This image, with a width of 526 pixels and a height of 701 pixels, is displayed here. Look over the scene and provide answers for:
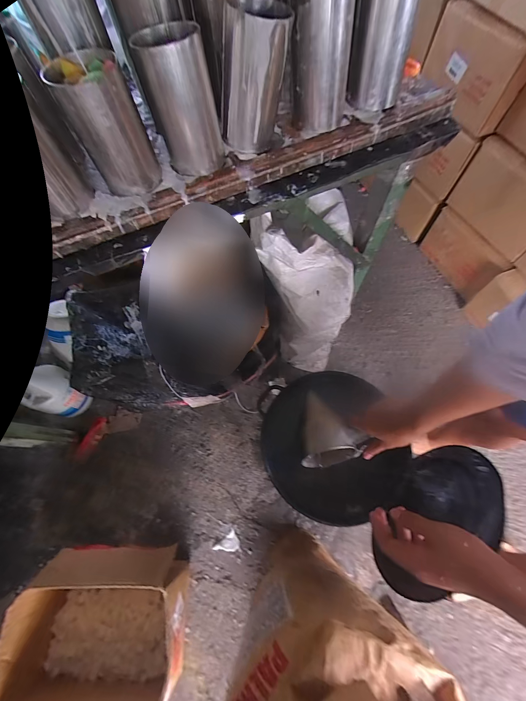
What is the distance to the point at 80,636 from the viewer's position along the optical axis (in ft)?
2.41

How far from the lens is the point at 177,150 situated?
35.8cm

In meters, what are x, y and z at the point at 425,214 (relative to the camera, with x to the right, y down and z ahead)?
(0.682, -0.572, 1.155)

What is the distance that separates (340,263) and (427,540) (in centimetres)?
50.3

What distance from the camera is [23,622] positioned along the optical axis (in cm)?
68.8

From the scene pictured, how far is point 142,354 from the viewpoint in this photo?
0.72 metres

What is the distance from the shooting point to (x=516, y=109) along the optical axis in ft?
2.64

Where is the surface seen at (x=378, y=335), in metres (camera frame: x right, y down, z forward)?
(0.463, -0.060, 1.104)

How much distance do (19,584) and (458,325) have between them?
1753 mm

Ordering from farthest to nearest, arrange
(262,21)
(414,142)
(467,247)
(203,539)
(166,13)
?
(467,247) → (203,539) → (414,142) → (166,13) → (262,21)

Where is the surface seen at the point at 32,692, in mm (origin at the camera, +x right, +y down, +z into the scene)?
(-556, 823, 664)

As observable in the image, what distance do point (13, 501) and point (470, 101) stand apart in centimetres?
197.5

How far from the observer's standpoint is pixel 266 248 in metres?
0.54

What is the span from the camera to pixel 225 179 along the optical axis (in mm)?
370

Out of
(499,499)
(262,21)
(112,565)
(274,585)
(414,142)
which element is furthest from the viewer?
(112,565)

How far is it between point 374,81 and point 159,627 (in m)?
1.24

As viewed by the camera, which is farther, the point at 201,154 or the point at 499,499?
the point at 499,499

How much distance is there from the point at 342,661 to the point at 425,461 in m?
0.47

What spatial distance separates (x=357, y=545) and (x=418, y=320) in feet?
2.75

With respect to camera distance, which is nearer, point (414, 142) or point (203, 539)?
point (414, 142)

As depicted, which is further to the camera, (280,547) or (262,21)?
(280,547)

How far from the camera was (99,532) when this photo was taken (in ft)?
2.95

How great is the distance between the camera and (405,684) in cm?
40.5
